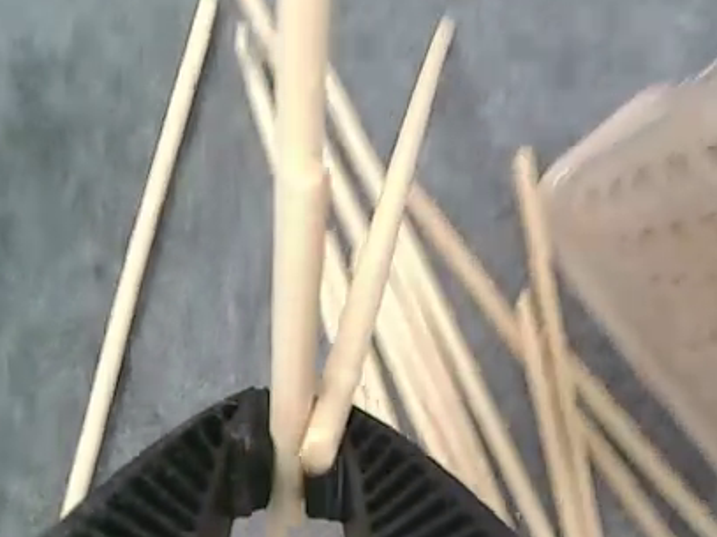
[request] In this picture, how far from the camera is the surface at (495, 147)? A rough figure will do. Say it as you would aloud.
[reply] twenty-six centimetres
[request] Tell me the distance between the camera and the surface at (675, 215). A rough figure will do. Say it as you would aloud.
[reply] nineteen centimetres
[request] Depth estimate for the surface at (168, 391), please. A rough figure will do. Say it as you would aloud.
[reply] twenty-four centimetres
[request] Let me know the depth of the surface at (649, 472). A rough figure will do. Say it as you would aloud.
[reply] twenty-six centimetres
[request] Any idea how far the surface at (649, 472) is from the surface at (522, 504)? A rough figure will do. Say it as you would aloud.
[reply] four centimetres
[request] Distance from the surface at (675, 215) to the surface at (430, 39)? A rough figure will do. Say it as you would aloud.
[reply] eleven centimetres
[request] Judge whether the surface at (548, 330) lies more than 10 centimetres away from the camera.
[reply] yes
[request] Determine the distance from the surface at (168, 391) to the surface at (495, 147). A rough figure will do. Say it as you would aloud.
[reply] thirteen centimetres
